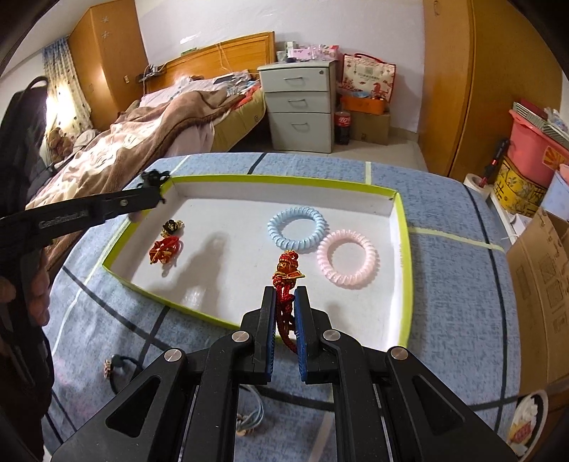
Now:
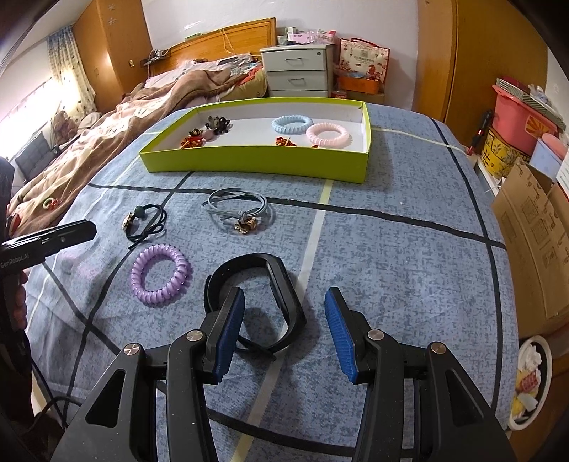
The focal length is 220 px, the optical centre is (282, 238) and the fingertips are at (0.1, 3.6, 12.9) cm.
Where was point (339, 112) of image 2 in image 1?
[360, 200]
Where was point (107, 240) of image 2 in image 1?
[93, 379]
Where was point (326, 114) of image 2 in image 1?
[342, 204]
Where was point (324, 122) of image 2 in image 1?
[340, 223]
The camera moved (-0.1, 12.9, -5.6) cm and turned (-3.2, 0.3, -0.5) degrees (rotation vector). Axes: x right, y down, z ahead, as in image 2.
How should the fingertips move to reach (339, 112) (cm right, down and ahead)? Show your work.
In image 1: (360, 200)
Lens distortion: too large to triangulate
Depth ≈ 26.0 cm
Right of the camera ≈ 7.9 cm
Down from the camera ≈ -17.6 cm
From the fingertips = (right, down, depth) - fingertips = (7.9, -17.6, 26.0) - (0.1, 3.6, 12.9) = (7.8, -21.2, 13.1) cm
Is that point where the fingertips would close? no
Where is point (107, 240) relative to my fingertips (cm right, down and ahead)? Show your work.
In image 1: (93, 379)
Lens distortion: too large to triangulate
Depth ≈ 18.0 cm
Right of the camera ≈ -18.8 cm
Down from the camera ≈ 0.2 cm
From the fingertips = (right, down, depth) - fingertips = (-18.8, 0.2, 18.0) - (0.1, 3.6, 12.9) = (-18.9, -3.4, 5.1) cm
Is that point where the fingertips would close? no
